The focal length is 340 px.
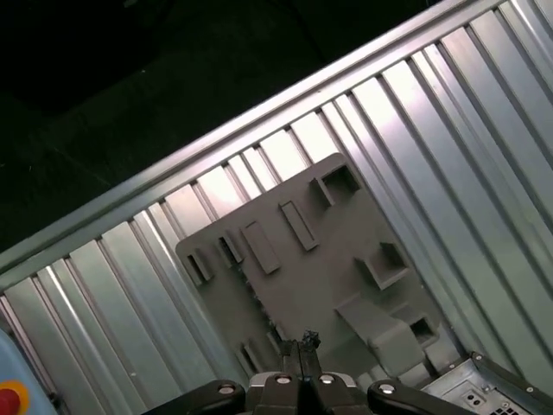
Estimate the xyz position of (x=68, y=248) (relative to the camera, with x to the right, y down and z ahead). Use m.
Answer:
(-0.223, 0.039, 0.366)

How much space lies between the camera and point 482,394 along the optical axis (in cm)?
32.5

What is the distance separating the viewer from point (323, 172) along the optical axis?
33.0cm

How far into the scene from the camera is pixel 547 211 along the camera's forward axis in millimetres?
376

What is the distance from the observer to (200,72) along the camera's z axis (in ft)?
3.932

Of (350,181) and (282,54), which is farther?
(282,54)

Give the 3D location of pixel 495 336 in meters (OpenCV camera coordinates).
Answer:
(0.240, 0.136, 0.370)

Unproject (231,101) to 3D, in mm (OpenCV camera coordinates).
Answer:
(-154, -385, 1191)

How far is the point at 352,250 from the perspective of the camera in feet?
1.197

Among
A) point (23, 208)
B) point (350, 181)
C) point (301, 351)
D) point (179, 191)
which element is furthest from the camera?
point (23, 208)

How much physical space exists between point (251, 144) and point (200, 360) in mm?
238

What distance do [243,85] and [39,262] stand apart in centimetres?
97.9

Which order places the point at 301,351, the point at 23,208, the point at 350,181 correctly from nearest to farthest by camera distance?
1. the point at 301,351
2. the point at 350,181
3. the point at 23,208

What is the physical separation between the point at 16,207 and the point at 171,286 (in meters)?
1.117

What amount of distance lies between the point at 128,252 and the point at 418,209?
319mm

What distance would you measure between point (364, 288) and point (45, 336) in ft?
1.125

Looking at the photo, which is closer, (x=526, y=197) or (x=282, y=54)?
(x=526, y=197)

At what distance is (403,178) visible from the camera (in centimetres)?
37.8

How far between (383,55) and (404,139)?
0.098m

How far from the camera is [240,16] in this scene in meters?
1.213

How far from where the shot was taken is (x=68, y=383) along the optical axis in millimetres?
358

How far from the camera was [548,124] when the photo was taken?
0.379 meters

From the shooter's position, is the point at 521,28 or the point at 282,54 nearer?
the point at 521,28
